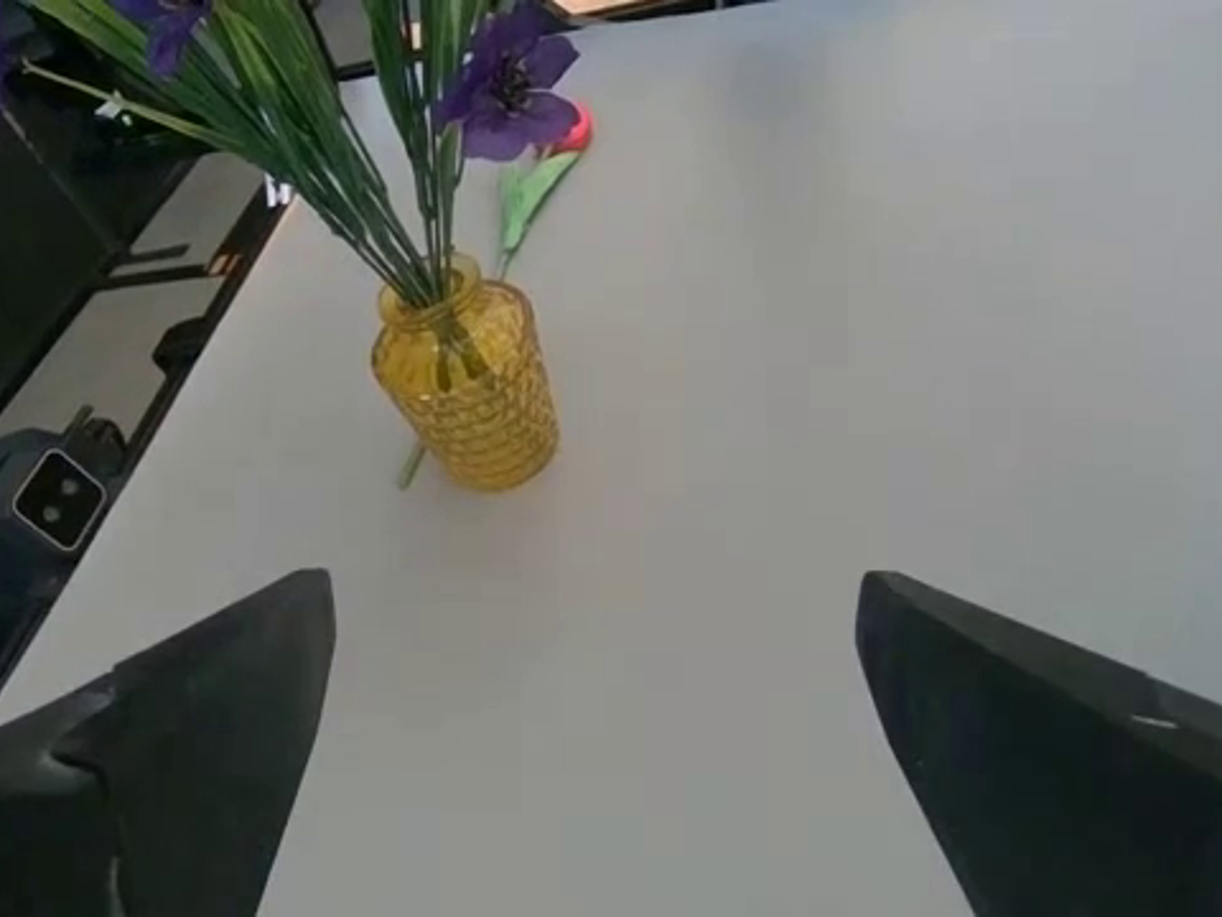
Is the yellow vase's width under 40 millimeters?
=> No
